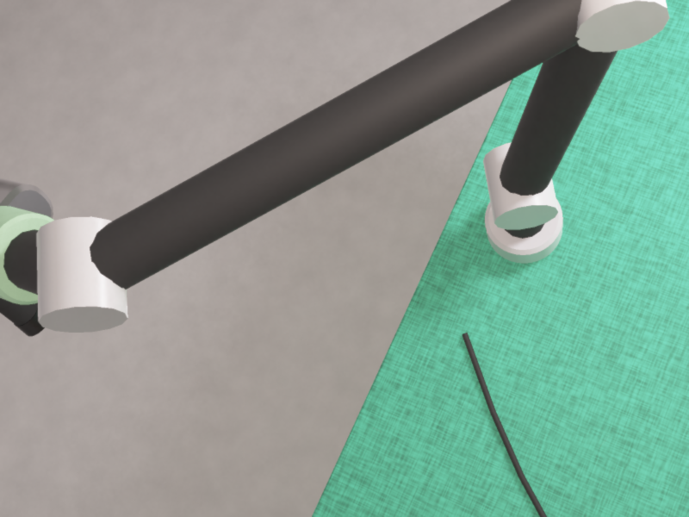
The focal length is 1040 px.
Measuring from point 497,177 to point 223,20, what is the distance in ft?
4.605

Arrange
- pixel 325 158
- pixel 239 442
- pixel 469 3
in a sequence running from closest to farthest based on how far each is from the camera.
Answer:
1. pixel 325 158
2. pixel 239 442
3. pixel 469 3

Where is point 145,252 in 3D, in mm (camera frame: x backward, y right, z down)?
(-695, -133, -4)

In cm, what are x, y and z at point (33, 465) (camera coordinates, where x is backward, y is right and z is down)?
(-199.3, -59.7, 39.7)

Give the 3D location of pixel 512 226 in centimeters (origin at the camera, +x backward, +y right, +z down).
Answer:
(-97.8, 15.8, -3.0)

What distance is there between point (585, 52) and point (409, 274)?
4.160ft

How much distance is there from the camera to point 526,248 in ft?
3.407

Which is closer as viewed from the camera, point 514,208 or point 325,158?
point 325,158

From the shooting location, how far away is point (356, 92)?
2.232 feet

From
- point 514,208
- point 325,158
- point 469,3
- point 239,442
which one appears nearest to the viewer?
point 325,158

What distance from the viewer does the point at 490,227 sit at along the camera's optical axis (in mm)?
1053

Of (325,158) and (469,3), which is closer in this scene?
(325,158)

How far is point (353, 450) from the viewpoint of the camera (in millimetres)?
1044

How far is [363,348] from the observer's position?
6.361 feet

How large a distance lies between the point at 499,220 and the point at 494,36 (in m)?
0.319

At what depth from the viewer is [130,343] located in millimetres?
2034

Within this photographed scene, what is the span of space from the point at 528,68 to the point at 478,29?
4.3 cm

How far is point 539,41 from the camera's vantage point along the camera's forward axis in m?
0.661

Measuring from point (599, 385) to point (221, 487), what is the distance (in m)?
1.053

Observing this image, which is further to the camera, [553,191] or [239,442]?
[239,442]

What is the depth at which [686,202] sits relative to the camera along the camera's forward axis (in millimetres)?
1057

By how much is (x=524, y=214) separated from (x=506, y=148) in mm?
63

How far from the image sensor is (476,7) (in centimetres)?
211.8
